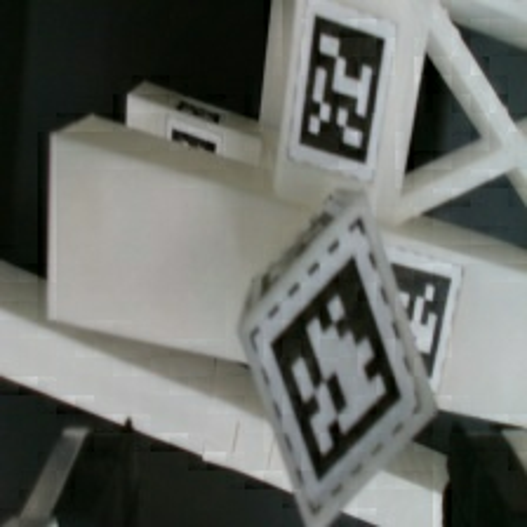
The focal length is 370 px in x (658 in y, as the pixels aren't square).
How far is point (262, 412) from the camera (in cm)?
19.7
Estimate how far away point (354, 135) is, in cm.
10.5
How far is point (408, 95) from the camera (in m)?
0.11
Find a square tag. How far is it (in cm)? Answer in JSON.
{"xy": [342, 90], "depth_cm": 10.2}
